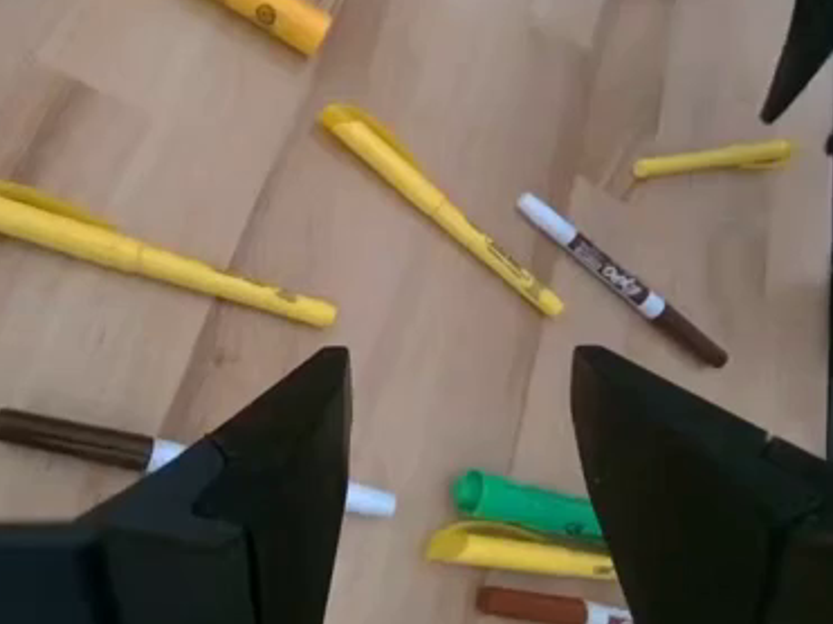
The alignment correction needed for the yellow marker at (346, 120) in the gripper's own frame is 3 centimetres left and 1 centimetre up.
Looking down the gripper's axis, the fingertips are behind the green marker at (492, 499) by 13 centimetres.
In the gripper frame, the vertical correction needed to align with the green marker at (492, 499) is 13 centimetres down.
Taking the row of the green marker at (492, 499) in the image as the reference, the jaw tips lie above it.
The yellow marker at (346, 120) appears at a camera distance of 30 centimetres.
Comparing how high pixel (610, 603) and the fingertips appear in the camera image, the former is lower.
